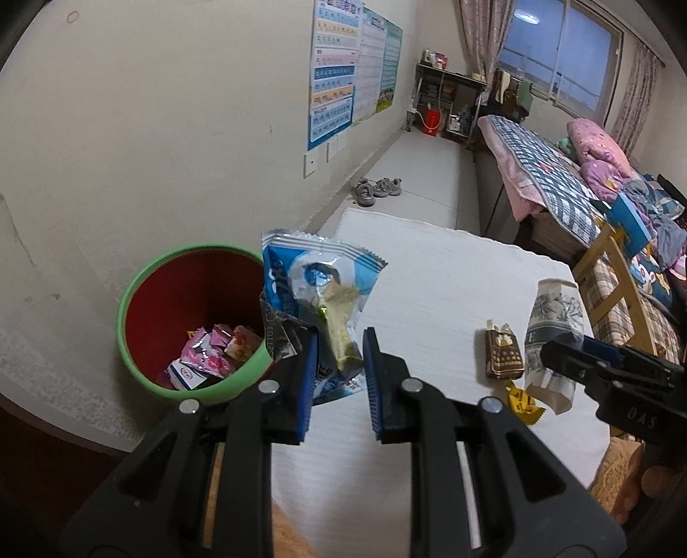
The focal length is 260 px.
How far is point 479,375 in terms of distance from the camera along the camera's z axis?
28.8 centimetres

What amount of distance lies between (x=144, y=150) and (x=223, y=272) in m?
0.251

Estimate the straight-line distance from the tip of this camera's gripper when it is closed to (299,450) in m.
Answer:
0.177

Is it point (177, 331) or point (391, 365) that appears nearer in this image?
point (391, 365)

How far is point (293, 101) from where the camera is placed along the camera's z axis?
62.0cm

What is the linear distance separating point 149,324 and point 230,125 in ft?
1.373

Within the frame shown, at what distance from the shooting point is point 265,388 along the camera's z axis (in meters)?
0.076

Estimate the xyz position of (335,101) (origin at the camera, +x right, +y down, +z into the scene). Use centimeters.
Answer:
(-2.6, -62.5, 83.8)

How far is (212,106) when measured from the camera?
0.391 m

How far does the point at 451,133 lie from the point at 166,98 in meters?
2.718

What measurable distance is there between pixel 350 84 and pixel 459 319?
99.6 centimetres

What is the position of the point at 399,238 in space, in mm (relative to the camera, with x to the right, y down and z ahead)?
(99, -55, 449)

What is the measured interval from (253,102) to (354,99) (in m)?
0.681

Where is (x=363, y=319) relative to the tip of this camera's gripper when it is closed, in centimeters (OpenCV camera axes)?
(2.8, 2.8, 20.6)

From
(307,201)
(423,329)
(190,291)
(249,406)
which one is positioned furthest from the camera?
(307,201)

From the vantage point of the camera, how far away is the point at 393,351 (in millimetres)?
308

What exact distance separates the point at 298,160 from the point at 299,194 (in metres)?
0.132

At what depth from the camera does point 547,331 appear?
140 millimetres

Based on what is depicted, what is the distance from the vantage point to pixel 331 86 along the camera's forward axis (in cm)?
76.5

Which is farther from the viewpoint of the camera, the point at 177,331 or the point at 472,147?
the point at 472,147

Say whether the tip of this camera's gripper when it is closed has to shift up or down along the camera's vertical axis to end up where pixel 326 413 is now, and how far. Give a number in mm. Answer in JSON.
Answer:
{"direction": "down", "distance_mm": 117}

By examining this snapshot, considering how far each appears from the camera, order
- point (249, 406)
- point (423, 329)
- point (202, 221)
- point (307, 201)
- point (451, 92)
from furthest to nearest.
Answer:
point (451, 92)
point (307, 201)
point (202, 221)
point (423, 329)
point (249, 406)

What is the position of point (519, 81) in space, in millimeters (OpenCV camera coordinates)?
(1827, -1950, 1718)

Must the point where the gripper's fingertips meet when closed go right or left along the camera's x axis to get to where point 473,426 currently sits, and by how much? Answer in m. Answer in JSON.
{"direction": "right", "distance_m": 0.040}

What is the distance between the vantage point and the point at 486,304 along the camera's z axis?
367 mm

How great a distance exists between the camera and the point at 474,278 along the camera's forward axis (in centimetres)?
40.3

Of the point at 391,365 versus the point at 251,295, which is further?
the point at 251,295
